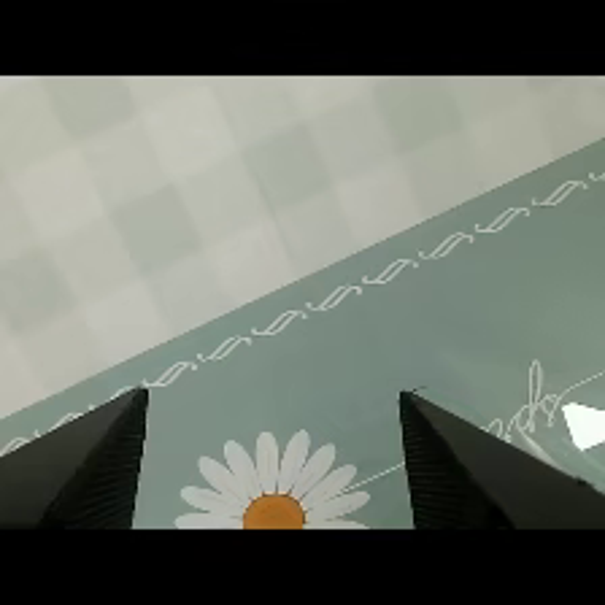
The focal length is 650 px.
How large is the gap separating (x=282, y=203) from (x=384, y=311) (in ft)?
0.285

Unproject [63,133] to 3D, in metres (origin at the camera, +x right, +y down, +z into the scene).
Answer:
(-0.116, -0.095, 0.344)

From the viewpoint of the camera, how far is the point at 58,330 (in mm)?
367

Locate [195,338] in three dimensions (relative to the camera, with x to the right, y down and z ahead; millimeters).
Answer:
(-50, 15, 374)

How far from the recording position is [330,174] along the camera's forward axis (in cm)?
36.0

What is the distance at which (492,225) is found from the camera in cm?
37.3

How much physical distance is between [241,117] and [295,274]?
0.298ft

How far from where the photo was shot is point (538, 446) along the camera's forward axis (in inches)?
16.05

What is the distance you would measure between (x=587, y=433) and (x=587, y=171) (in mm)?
162

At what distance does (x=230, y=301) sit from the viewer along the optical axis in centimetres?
37.1

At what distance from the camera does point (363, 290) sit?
1.231ft

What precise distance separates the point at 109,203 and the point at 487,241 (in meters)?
0.215

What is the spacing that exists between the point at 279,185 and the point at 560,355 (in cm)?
19.9

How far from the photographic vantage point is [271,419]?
38.8 cm

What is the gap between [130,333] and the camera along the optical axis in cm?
37.1

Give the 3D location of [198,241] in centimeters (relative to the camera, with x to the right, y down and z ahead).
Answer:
(-4.7, -4.0, 36.2)

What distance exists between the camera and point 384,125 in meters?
0.357

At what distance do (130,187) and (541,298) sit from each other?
0.246 m
